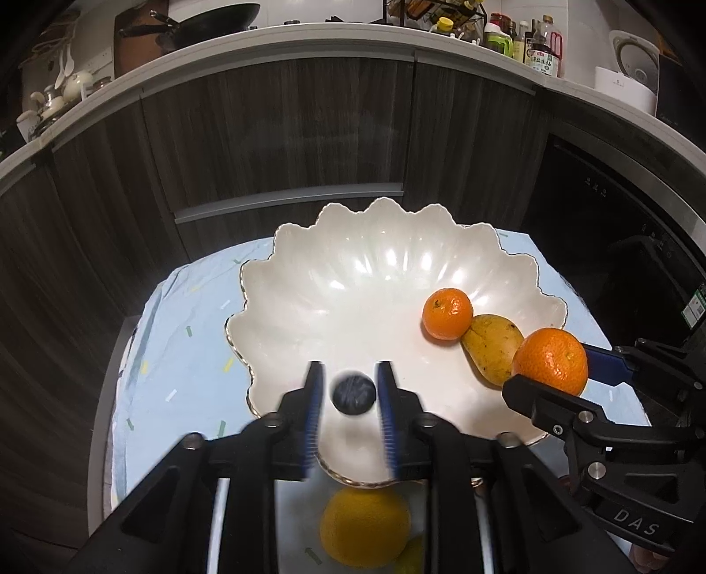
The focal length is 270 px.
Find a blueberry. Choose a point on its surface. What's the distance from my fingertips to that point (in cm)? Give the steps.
Where the fingertips would meet: pixel (349, 371), depth ≈ 13.1 cm
Blueberry: pixel (354, 395), depth ≈ 10.7 cm
Forward = object depth - fingertip depth = 10.7 - 13.1 = -2.4 cm
Right of the fingertips ≈ 0.2 cm
Down from the fingertips ≈ 0.4 cm
Distance = sqrt(forward^2 + right^2 + down^2) = sqrt((-2.4)^2 + 0.2^2 + 0.4^2) = 2.4 cm
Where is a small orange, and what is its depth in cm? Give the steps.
Location: (447, 315)
Opposite edges: (447, 288), (447, 340)
Span in the image = 340 - 288 = 52 px
Actual span ≈ 4.5 cm
Distance from the camera = focal length * actual span / span in the image = 270 * 4.5 / 52 = 23.4 cm
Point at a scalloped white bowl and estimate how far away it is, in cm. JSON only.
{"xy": [339, 296], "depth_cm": 27.6}
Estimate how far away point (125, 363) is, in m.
0.212
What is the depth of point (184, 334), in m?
0.240
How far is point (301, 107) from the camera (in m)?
0.442
